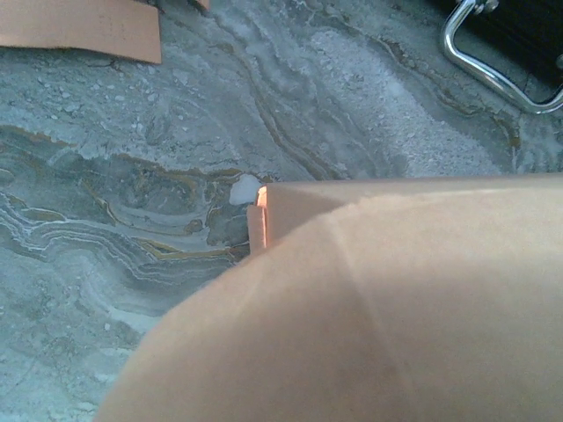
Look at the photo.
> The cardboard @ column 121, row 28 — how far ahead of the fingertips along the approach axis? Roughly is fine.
5 inches ahead.
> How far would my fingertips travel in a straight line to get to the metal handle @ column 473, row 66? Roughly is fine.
approx 10 inches
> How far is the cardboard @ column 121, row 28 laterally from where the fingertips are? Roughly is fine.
I'd say 4 inches to the left.
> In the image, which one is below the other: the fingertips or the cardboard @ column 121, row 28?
In the image, the fingertips are below the cardboard @ column 121, row 28.
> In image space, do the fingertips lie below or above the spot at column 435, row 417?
The fingertips appear above the spot at column 435, row 417 in the photo.
